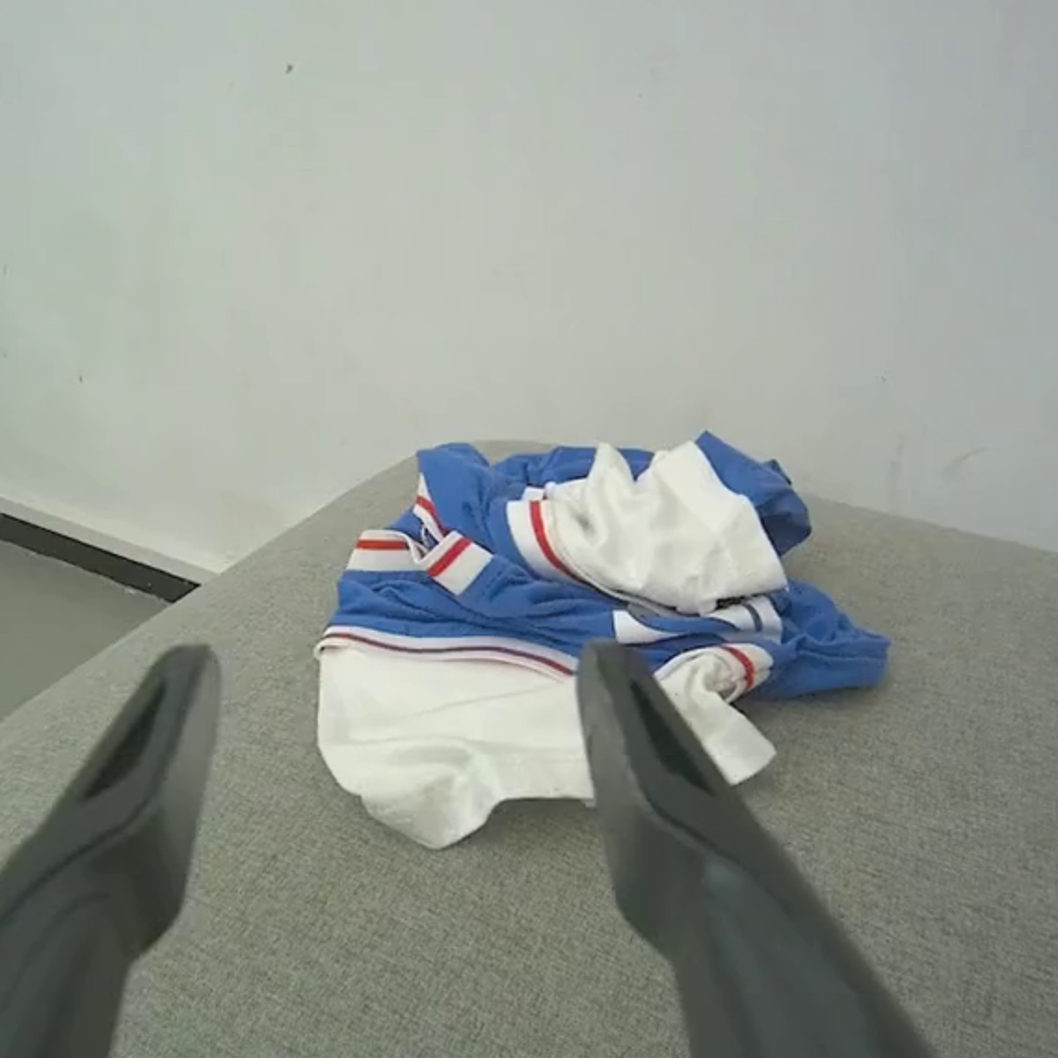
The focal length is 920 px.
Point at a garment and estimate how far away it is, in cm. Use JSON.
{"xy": [573, 545], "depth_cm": 35.1}
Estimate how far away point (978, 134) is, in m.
0.533
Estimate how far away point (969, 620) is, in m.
0.383
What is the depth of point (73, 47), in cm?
83.1
